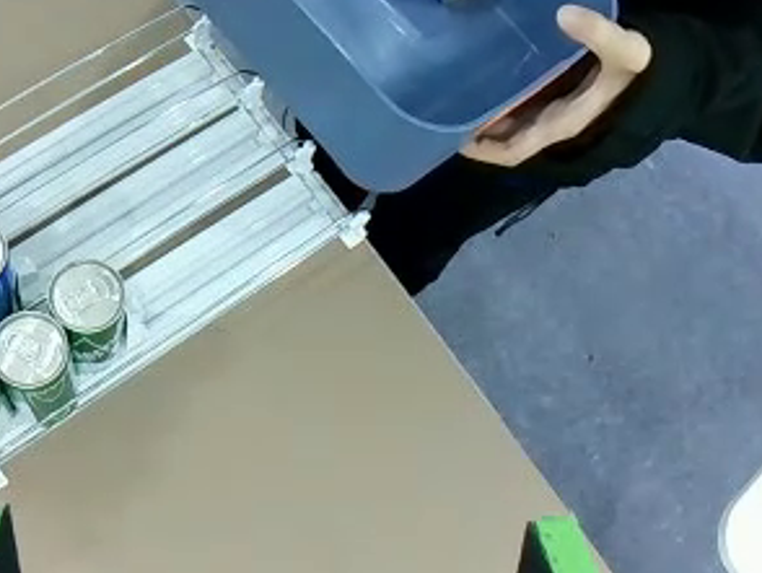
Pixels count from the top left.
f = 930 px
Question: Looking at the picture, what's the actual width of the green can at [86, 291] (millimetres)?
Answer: I'd estimate 46 mm.

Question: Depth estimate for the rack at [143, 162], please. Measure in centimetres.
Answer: 79.3 cm from the camera.

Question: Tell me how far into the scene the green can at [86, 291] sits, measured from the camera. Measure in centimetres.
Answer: Depth: 61.4 cm.

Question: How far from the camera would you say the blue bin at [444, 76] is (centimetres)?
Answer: Looks like 60.7 cm.

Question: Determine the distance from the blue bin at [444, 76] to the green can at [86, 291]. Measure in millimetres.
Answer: Close to 279 mm.

